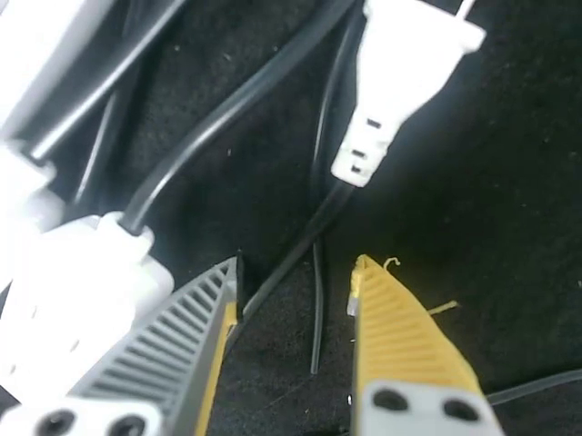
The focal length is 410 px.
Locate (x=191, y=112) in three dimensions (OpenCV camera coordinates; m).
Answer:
(-0.024, -0.027, 0.111)

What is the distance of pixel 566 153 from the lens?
0.11 metres

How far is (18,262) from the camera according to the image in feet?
0.34

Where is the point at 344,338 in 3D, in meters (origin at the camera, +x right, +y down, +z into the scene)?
(0.022, 0.043, 0.141)

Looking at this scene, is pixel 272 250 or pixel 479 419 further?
pixel 272 250

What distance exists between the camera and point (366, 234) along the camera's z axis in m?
0.12

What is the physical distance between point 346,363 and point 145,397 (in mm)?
85

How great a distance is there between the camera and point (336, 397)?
0.500 feet

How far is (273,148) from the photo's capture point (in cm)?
11.3

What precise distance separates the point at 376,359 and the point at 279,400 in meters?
0.07

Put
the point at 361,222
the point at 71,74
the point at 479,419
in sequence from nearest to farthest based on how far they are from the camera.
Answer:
the point at 479,419 < the point at 71,74 < the point at 361,222

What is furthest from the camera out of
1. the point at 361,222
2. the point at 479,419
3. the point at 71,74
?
the point at 361,222

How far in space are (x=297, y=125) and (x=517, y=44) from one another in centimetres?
5.8

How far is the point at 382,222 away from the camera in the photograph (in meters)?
0.12

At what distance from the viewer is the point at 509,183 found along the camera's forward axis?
0.12 meters

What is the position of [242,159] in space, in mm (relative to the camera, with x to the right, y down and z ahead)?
(-11, -15, 115)

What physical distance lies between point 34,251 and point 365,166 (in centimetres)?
8.5

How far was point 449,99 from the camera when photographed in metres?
0.11

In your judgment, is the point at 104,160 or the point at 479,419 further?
the point at 104,160

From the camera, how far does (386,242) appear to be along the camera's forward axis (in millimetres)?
126

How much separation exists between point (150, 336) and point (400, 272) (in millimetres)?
77

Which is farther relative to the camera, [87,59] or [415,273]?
[415,273]

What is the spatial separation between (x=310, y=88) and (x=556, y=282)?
10.0 cm
